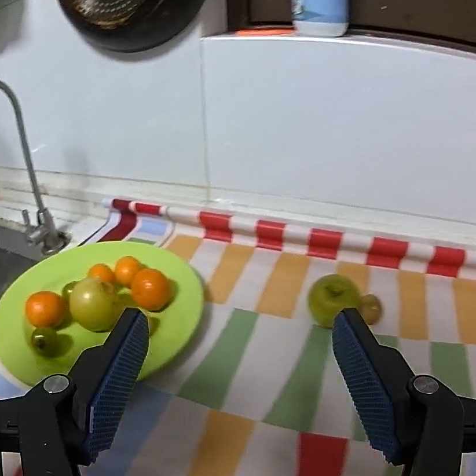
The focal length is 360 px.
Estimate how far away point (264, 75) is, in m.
0.36
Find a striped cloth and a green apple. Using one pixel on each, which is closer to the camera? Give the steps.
Striped cloth: pixel (240, 460), depth ≈ 20.5 cm
Green apple: pixel (333, 293), depth ≈ 30.1 cm
Depths: 20.5 < 30.1
Answer: striped cloth
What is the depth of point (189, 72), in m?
0.39
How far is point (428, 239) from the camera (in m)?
0.37
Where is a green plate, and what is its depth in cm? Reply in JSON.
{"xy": [11, 332], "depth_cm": 28.1}
